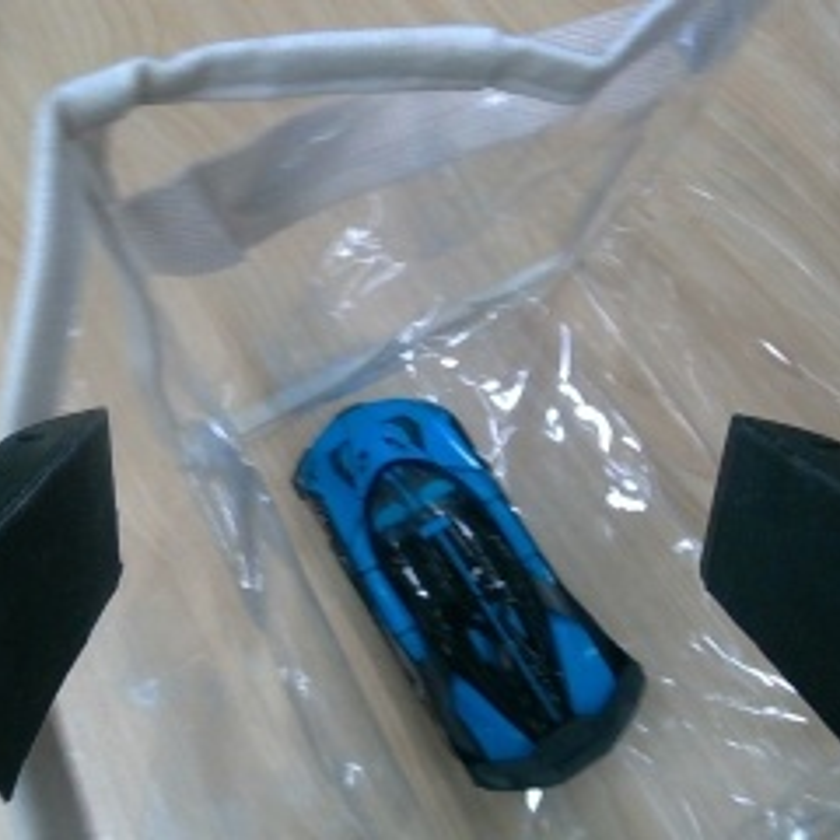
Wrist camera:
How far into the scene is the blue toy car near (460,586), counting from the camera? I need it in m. 0.269
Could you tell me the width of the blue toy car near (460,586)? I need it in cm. 6.2
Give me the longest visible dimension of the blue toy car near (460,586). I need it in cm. 14.9
